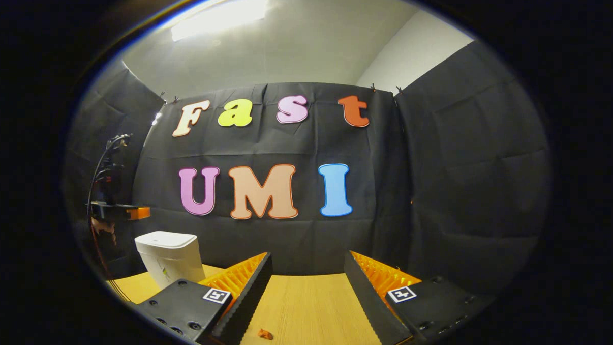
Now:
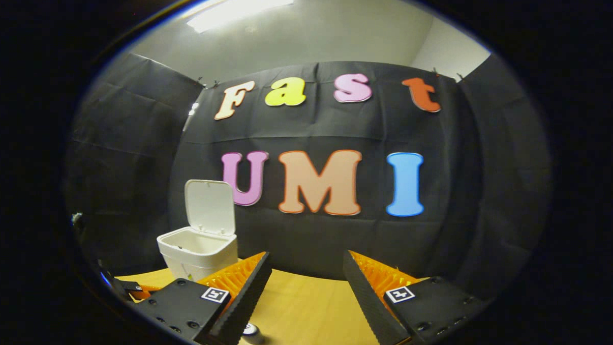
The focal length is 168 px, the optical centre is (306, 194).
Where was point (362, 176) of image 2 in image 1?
[297, 185]
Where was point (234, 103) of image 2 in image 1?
[190, 121]
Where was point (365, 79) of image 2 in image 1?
[304, 100]
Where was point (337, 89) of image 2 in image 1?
[279, 110]
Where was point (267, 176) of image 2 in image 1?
[219, 189]
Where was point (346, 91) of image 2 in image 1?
[286, 112]
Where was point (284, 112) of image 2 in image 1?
[233, 131]
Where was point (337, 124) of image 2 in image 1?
[276, 142]
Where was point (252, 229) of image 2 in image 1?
[209, 235]
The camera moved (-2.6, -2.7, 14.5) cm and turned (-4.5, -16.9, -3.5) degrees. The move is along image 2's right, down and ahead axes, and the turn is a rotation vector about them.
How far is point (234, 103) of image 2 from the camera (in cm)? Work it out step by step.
Same point in image 1: (190, 121)
Lens distortion: too large to triangulate
Depth by eye ≈ 88.9 cm
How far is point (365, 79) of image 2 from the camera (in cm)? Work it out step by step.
Same point in image 1: (304, 100)
Lens distortion: too large to triangulate
Depth by eye ≈ 64.4 cm
